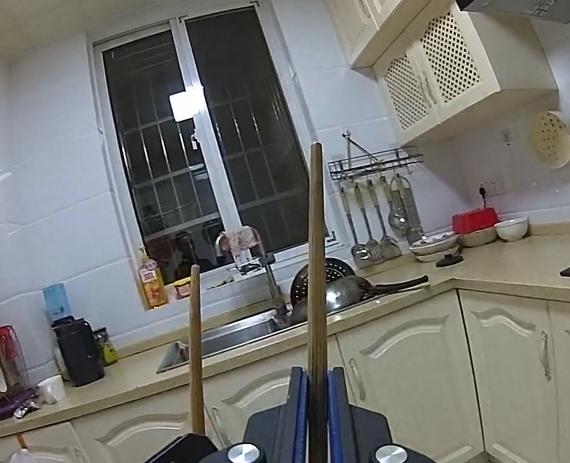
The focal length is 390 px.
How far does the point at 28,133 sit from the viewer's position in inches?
58.86

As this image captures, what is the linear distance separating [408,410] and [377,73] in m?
1.510

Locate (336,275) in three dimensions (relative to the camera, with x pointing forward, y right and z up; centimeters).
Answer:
(142.8, 18.8, -16.1)

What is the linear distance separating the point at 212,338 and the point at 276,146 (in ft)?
3.023

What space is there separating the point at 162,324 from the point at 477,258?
131.0 centimetres

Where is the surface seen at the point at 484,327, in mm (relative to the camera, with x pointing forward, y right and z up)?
(1057, 609, -284)

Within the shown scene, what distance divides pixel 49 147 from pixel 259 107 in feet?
3.295

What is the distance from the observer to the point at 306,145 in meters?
1.797

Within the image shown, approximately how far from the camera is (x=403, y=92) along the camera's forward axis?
1.615 metres

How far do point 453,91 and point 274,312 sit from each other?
110.6 cm

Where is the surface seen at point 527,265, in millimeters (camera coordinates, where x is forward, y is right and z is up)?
(1001, 717, -83)

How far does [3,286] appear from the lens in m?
1.269

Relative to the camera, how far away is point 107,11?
5.214ft

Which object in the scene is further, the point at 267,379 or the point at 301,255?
the point at 301,255

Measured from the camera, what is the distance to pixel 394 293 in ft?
3.910

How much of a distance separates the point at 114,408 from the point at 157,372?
0.597 feet

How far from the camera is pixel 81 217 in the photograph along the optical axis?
1.532 meters

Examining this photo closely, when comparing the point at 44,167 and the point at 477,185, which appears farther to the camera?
the point at 477,185

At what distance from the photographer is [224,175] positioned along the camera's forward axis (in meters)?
1.758

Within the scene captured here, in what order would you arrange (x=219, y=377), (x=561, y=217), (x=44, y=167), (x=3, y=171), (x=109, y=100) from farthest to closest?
(x=109, y=100), (x=44, y=167), (x=3, y=171), (x=561, y=217), (x=219, y=377)

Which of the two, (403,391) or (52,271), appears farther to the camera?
(52,271)

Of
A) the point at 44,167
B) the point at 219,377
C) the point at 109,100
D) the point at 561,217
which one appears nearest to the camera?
the point at 219,377

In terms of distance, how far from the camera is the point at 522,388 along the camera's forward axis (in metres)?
0.911
